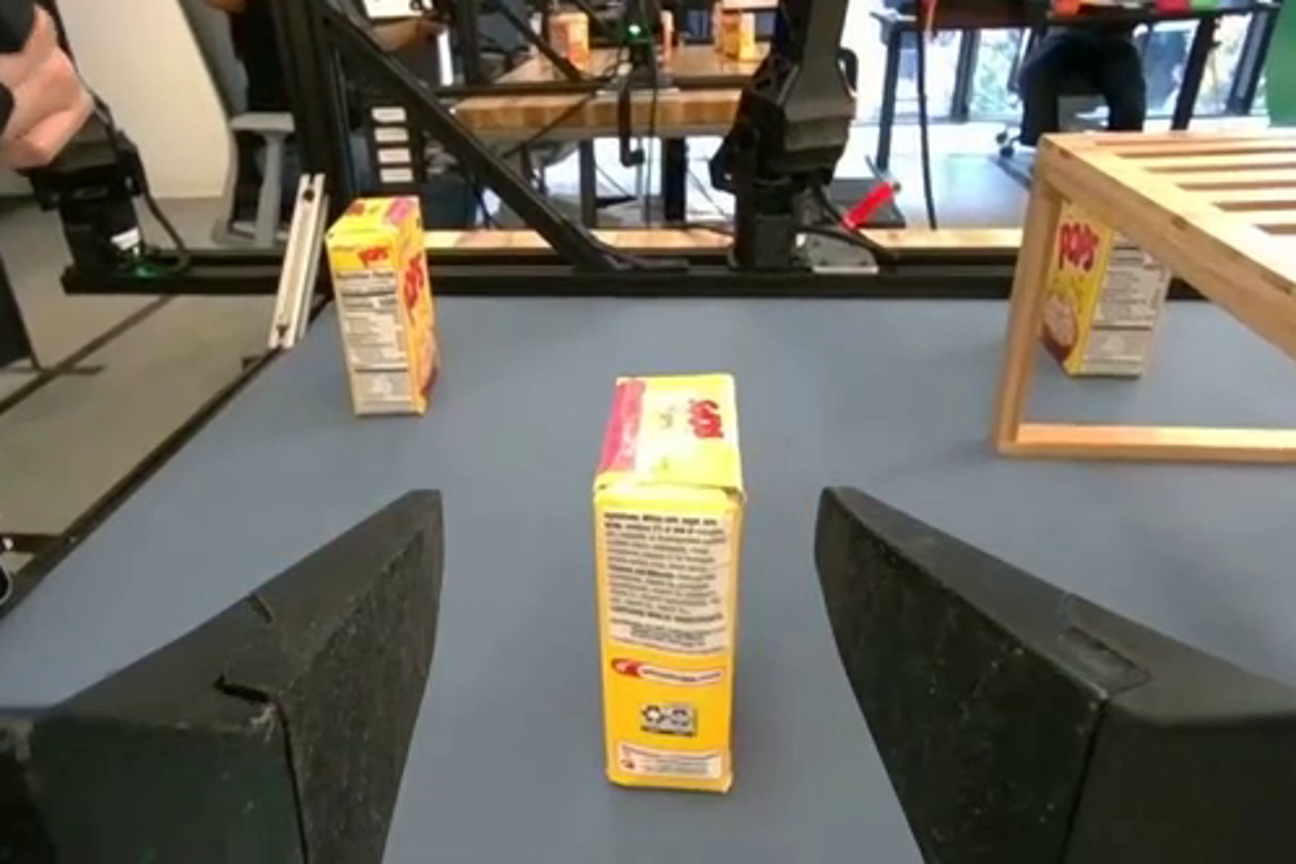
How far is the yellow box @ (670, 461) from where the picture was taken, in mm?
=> 244
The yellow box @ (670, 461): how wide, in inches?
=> 1.6
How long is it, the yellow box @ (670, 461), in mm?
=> 139
